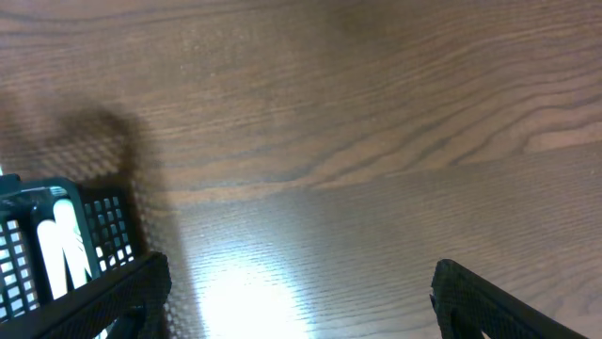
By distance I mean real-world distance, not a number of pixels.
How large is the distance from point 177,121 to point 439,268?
29.0cm

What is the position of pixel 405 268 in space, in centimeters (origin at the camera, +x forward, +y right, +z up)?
(32.0, 11.3, -10.6)

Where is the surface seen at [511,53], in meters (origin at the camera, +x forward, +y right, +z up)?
(0.308, 0.217, 0.117)

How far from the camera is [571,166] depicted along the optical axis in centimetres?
31.3

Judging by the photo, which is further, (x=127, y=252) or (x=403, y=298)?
(x=403, y=298)

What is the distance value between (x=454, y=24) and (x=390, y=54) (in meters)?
0.072

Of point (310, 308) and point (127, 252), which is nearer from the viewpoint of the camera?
point (127, 252)

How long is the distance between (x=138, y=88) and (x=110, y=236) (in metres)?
0.150

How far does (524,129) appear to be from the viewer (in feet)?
1.023

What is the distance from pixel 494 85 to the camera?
0.310 metres

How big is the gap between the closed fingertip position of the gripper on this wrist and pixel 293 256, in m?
0.233

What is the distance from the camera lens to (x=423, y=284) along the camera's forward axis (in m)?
0.320

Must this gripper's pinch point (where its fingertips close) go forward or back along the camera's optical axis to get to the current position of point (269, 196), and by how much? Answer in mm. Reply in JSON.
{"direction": "forward", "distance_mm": 223}

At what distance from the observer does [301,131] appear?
31.4 centimetres

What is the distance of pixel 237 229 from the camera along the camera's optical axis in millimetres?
320

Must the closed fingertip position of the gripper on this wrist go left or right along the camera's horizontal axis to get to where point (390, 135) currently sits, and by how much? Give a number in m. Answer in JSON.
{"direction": "right", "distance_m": 0.095}

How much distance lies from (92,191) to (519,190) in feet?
1.350

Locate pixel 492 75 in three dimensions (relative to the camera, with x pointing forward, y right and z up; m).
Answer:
(0.310, 0.199, 0.094)

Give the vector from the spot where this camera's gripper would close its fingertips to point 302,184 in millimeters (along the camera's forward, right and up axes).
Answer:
(222, 5, 18)

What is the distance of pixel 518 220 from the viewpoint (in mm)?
316

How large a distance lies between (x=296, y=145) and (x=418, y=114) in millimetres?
128

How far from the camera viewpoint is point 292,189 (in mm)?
317

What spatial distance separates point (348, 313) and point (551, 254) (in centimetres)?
22.2

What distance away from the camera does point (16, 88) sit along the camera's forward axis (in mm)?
314
